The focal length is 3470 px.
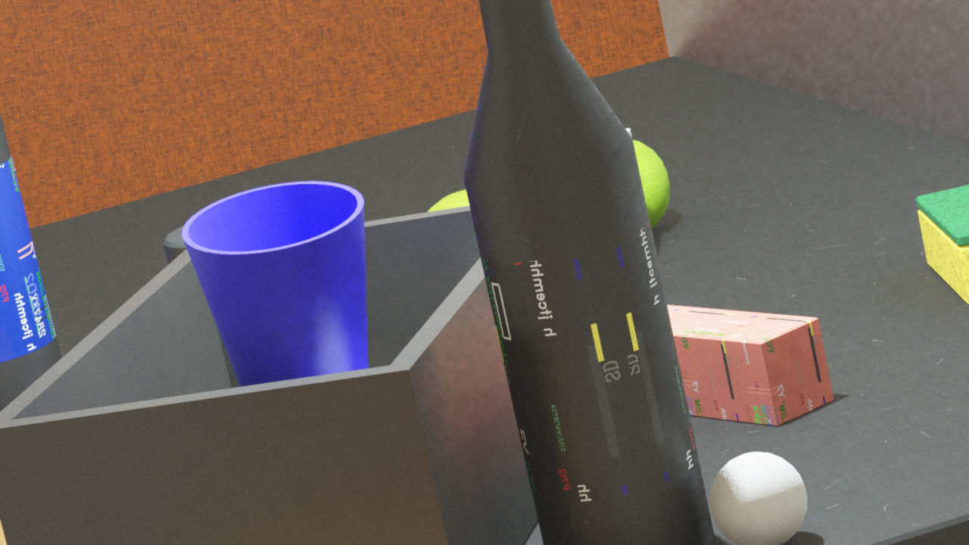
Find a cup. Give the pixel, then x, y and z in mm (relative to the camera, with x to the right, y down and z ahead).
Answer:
[287,286], at (-91, 6, 1605)

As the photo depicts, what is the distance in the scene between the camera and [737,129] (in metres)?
2.40

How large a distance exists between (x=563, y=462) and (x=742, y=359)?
216 millimetres

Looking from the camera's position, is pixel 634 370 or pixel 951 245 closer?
pixel 634 370

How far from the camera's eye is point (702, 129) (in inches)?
95.78

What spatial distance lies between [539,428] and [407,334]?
270 millimetres

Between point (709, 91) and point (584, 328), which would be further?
point (709, 91)

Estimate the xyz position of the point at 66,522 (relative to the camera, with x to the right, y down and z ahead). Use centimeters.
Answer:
(-18.4, 11.0, 152.7)

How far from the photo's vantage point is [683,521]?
152.6 cm

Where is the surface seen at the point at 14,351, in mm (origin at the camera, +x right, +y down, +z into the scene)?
(-273, 46, 2014)

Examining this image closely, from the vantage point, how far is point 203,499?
150.9cm

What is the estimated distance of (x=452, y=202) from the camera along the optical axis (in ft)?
6.63

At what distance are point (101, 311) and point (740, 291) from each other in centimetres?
49.7

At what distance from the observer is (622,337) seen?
1500 mm

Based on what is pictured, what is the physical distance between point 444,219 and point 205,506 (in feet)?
0.97

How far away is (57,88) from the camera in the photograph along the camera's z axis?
15.411 ft

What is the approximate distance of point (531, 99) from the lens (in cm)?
148.5

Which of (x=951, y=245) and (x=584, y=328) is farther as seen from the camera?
(x=951, y=245)
